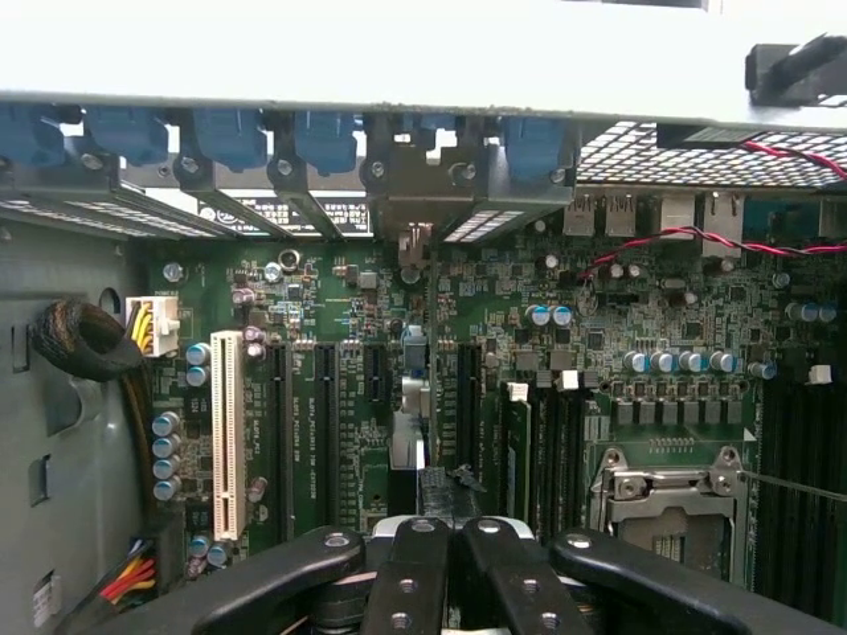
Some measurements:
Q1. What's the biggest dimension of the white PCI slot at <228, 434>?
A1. Probably 9 centimeters.

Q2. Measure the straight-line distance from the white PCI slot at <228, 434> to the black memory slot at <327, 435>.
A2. The distance is about 4 centimeters.

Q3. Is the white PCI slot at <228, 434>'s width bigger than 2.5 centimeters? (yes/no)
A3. no

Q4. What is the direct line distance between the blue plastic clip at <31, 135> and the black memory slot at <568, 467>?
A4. Best guess: 22 centimeters.

